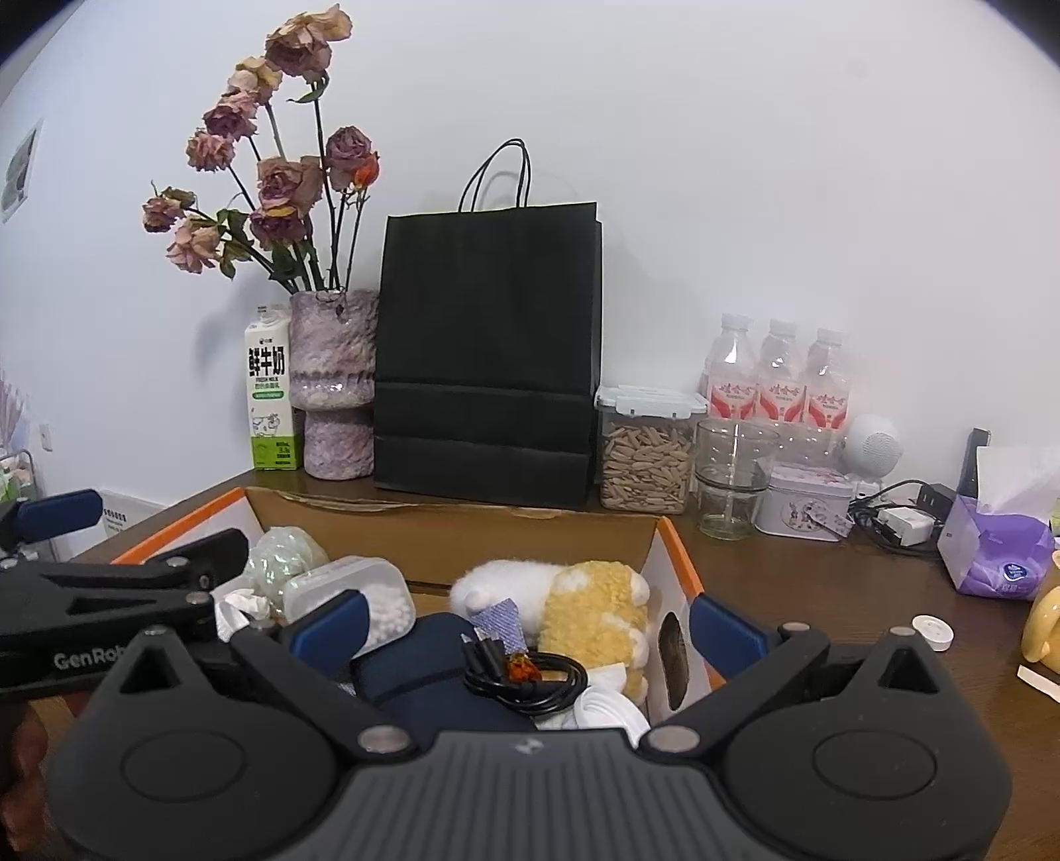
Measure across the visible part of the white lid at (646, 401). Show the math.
Physical size ≈ 11.7 cm
Opposite edges: (596, 398), (706, 406)
Size in the image = √((706 - 596)² + (406 - 398)²) = 110 px
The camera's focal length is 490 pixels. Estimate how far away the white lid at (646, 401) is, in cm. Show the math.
Depth = focal length · physical size / size in the image = 490 · 11.7 / 110 = 52.1 cm
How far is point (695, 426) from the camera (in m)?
0.50
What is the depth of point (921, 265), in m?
0.46
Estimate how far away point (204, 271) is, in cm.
69.4
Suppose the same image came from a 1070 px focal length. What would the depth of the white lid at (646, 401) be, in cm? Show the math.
Depth = focal length · physical size / size in the image = 1070 · 11.7 / 110 = 113.8 cm
